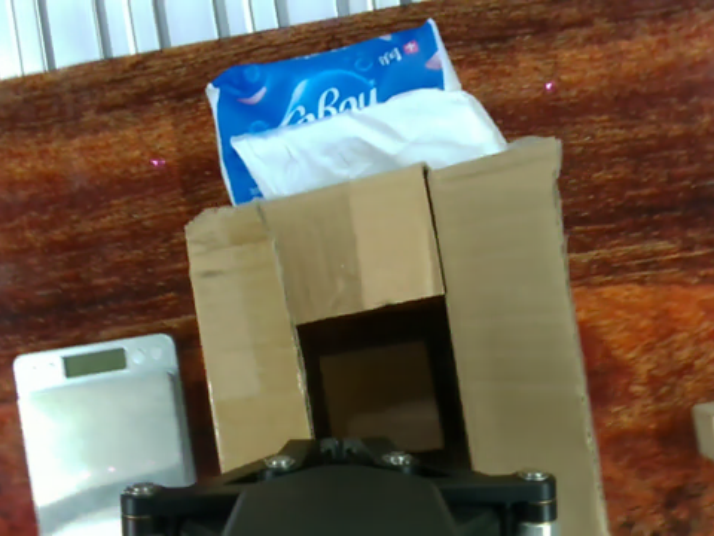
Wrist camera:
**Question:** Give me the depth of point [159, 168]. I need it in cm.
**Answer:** 44.3 cm

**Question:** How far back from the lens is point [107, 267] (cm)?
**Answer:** 44.4 cm

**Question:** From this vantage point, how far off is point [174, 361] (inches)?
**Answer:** 16.9 in

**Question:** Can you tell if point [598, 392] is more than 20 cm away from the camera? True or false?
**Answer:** True

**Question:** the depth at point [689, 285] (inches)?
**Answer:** 16.7 in

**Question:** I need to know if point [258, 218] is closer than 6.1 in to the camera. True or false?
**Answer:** False

